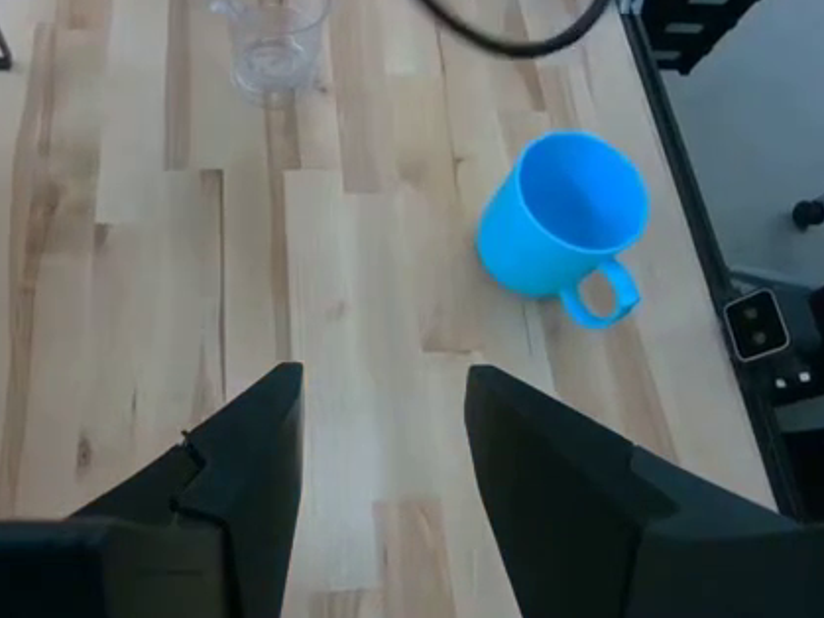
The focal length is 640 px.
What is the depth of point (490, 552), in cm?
38.5
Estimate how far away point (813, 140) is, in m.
1.610
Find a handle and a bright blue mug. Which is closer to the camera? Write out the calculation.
Handle: pixel (614, 272), depth ≈ 38.2 cm
Bright blue mug: pixel (567, 211), depth ≈ 45.3 cm
Comparison: 38.2 < 45.3
Closer to the camera: handle
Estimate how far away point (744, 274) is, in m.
1.349
